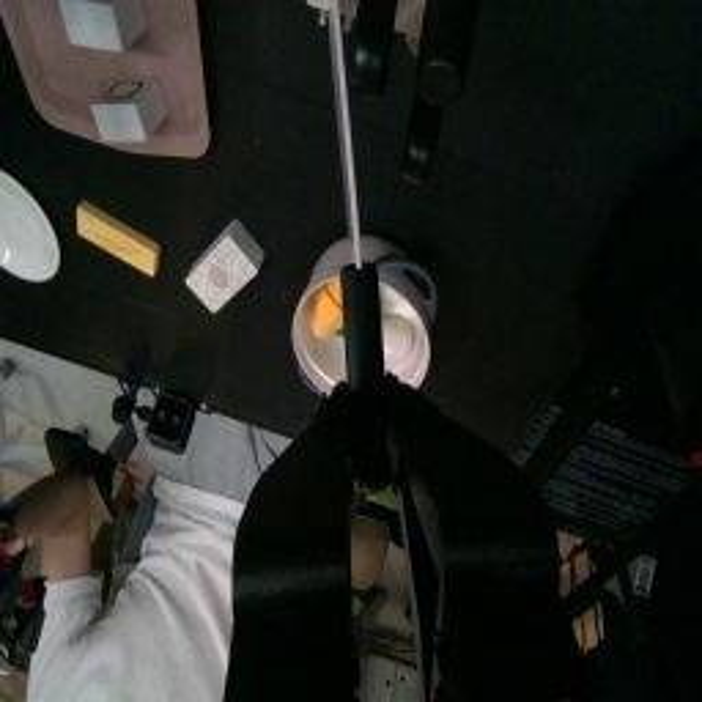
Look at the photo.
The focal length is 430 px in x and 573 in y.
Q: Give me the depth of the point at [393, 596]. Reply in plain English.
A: Roughly 2648 mm.
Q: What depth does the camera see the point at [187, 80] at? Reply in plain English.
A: 315 mm.
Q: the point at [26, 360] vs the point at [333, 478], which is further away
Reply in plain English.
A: It's the point at [26, 360].
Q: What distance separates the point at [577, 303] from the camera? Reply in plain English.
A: It's 352 mm away.
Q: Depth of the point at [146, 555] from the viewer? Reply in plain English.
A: Estimated at 879 mm.
